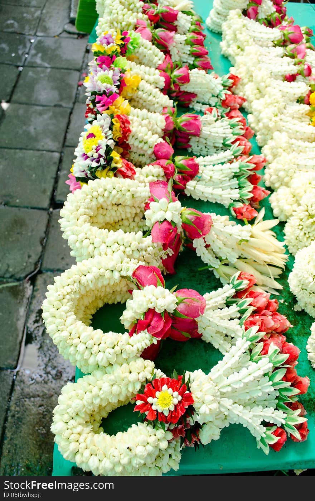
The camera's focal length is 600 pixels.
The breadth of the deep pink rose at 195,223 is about 3 cm.
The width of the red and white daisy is 5 cm.
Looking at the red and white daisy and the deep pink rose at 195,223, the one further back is the deep pink rose.
